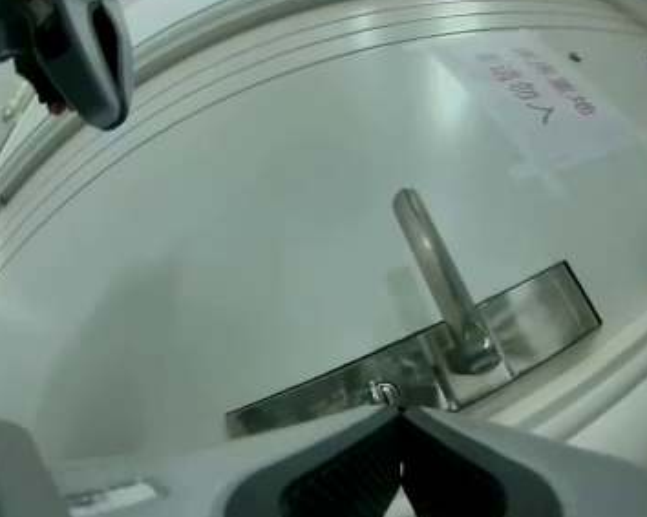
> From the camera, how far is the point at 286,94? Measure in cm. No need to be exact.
38 centimetres
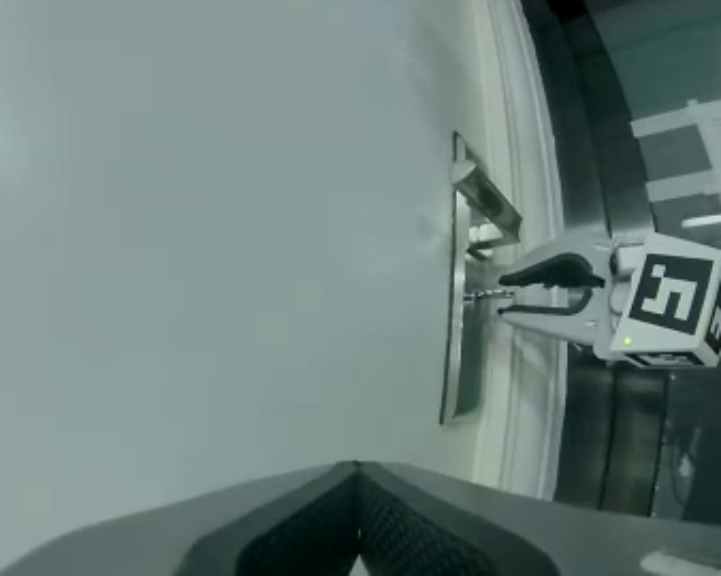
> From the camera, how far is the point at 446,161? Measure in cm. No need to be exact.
34 centimetres
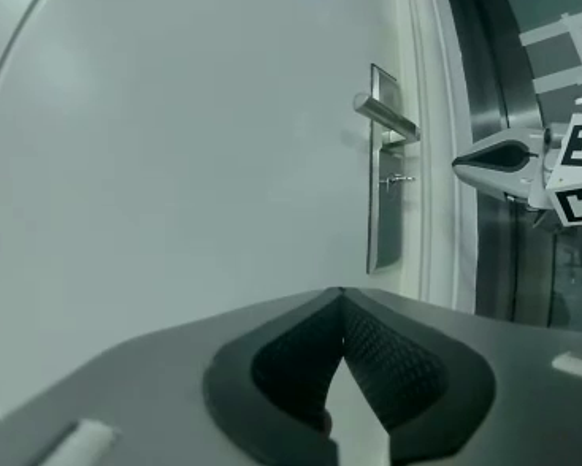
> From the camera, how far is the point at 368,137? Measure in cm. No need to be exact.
31 centimetres
